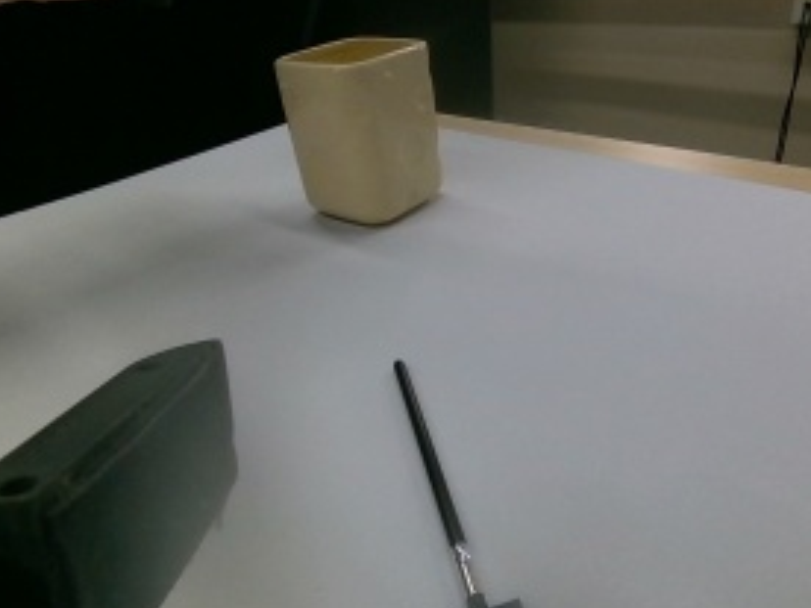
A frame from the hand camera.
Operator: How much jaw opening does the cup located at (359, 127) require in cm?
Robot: 10.1 cm
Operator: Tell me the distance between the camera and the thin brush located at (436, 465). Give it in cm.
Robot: 24.4 cm
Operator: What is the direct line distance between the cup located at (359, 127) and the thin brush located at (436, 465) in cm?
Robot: 24.4 cm
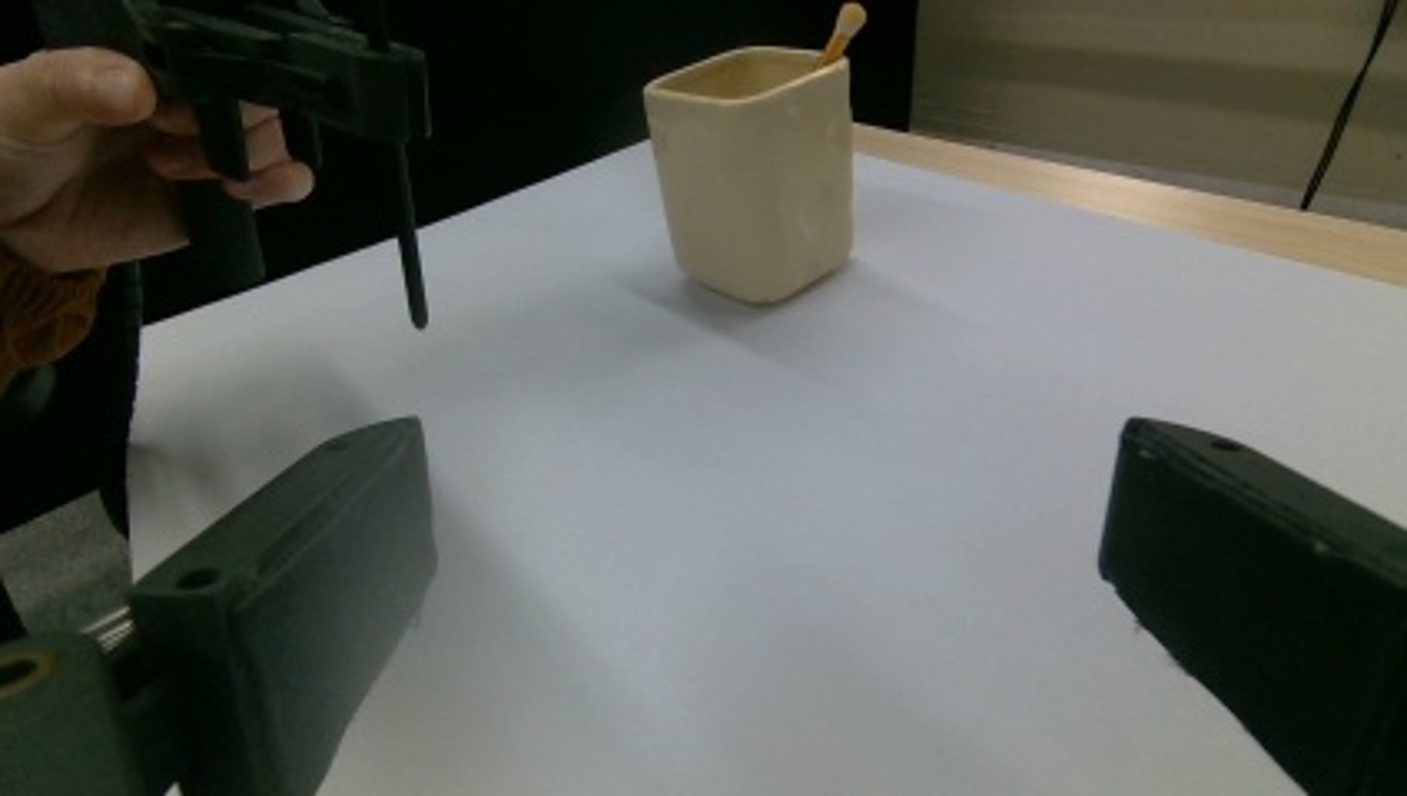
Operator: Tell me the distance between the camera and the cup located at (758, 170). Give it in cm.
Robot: 33.2 cm
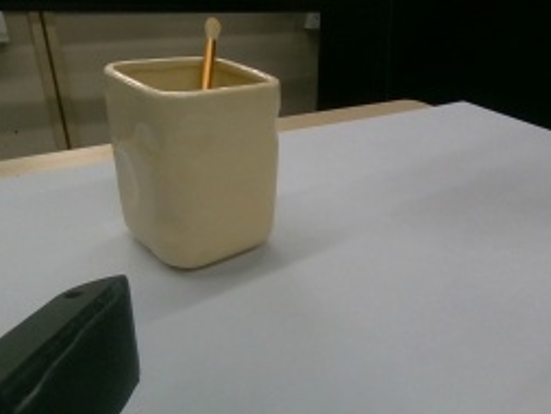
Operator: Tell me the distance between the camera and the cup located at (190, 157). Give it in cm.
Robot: 25.0 cm
